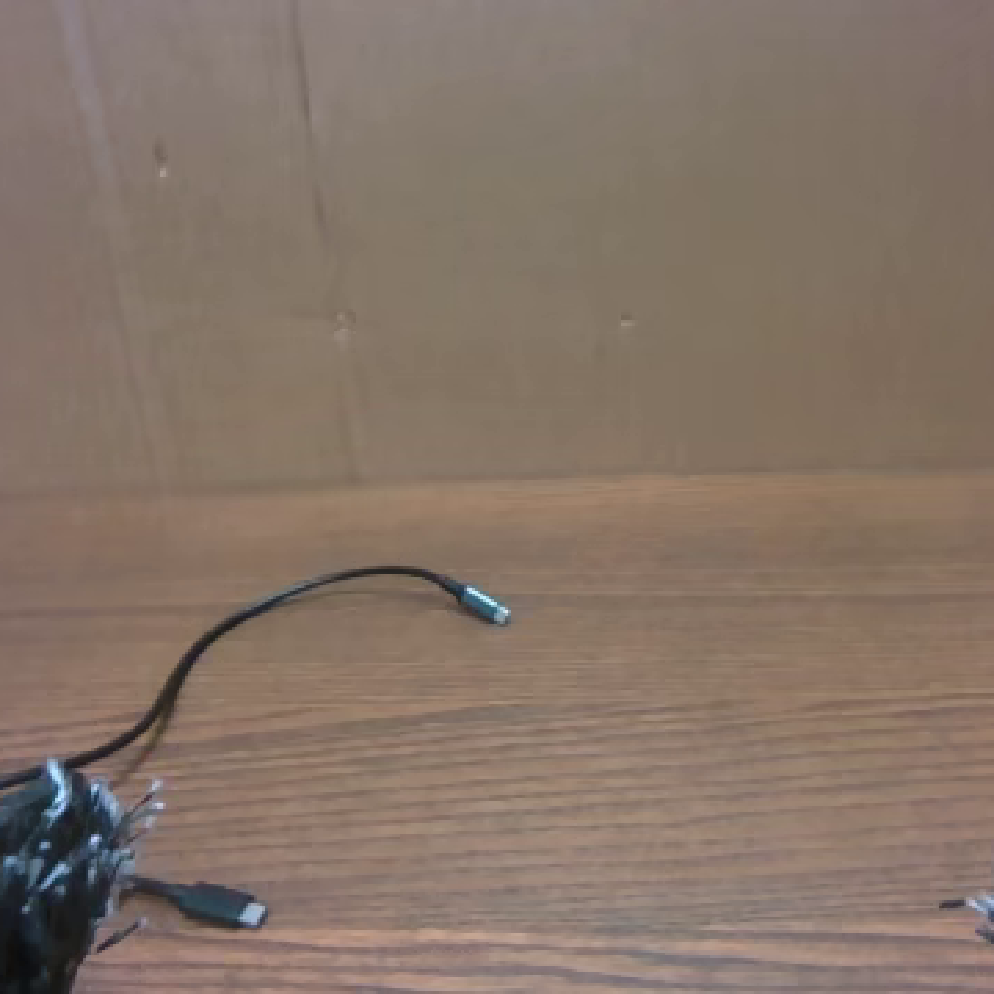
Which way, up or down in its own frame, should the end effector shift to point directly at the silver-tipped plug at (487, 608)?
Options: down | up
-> down
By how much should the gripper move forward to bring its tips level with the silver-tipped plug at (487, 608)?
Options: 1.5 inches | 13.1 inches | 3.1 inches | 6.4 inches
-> 13.1 inches
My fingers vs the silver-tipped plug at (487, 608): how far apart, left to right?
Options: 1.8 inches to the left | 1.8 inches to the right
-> 1.8 inches to the left
